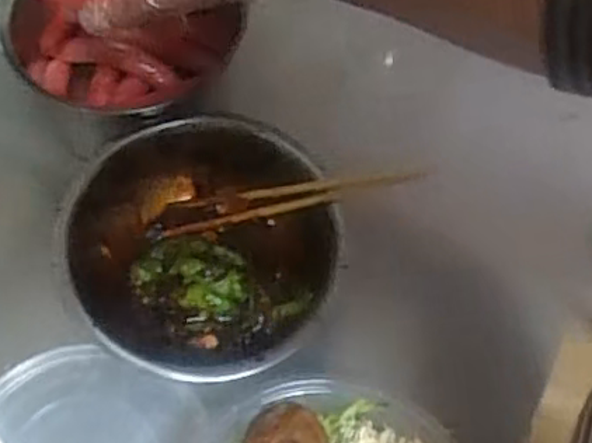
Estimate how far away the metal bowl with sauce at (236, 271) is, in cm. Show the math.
Opposite edges: (61, 249), (340, 249)
True size ≈ 18.5 cm
Apparent size = 340 - 61 = 279 px
Focal length ≈ 810 px
Depth = focal length × true size / apparent size = 810 × 18.5 / 279 = 53.7 cm
